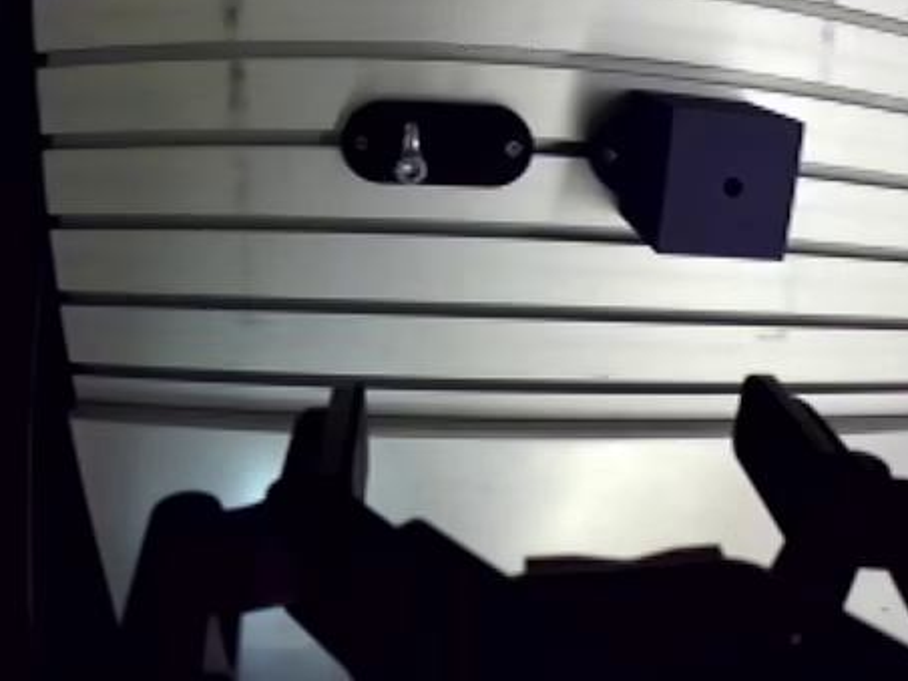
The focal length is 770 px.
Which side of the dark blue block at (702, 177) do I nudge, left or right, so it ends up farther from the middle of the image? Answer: left
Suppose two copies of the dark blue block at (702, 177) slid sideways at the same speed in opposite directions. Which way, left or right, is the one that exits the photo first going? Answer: right
